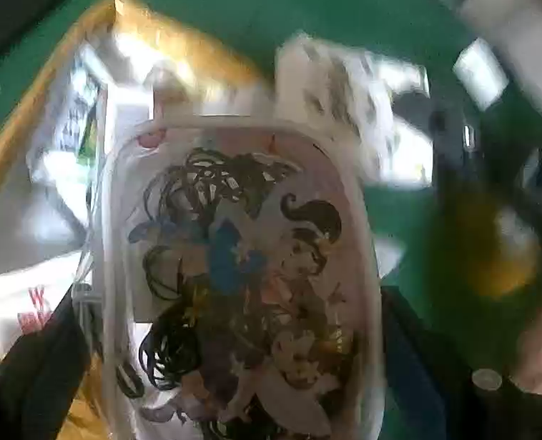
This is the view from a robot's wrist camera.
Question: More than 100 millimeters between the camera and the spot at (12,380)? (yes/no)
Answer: no

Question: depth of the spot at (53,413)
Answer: about 79 millimeters

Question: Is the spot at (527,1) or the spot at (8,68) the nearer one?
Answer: the spot at (8,68)

